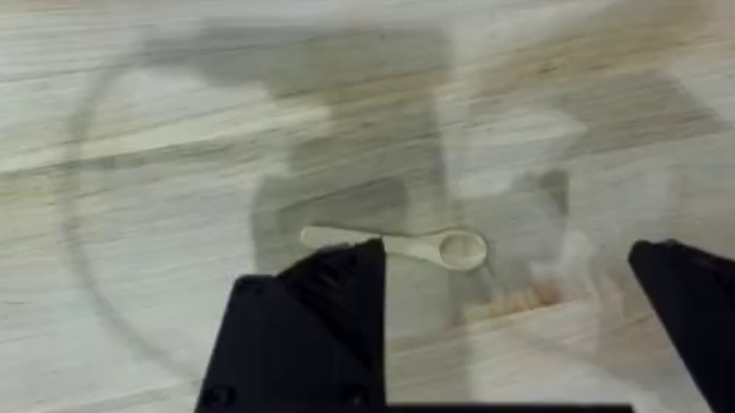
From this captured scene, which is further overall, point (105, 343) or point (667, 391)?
point (667, 391)

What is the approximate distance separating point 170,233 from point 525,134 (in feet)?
0.71

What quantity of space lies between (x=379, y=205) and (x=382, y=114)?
5.3 centimetres

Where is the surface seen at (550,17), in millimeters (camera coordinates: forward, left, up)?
(320, -109, 112)

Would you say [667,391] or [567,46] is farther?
[667,391]

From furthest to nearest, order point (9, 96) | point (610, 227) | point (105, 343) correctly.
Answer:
point (610, 227)
point (105, 343)
point (9, 96)

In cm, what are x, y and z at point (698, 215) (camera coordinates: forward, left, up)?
(34.8, -21.7, -0.6)

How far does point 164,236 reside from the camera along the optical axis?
0.31m

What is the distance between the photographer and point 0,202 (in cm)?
30.0

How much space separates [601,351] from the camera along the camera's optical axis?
1.157ft

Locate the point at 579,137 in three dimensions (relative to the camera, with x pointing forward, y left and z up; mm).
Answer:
(332, -131, 42)

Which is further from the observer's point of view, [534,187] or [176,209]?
[534,187]

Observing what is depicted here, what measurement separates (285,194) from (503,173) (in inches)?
5.19

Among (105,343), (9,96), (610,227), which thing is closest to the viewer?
(9,96)

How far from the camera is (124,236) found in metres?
0.31

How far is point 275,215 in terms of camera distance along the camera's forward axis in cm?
31.7

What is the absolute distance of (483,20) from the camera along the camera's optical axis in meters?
0.32

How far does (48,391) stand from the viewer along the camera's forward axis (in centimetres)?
31.6

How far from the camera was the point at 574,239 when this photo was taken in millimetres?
340

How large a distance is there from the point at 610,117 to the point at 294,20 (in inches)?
7.84

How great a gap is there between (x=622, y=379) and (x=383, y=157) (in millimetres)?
220

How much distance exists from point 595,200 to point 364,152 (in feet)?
0.49

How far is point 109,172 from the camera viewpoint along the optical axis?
0.30 meters
